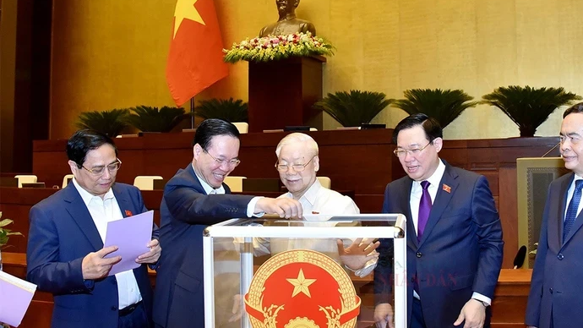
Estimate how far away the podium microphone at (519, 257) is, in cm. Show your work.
Edge pixels: (524, 245), (516, 269)
Physical size across the line of sight ≈ 13.7 cm
Apparent size = √((524 - 516)² + (269 - 245)²) = 25 px
Focal length ≈ 560 px
Distance = focal length × physical size / apparent size = 560 × 13.7 / 25 = 306.9 cm
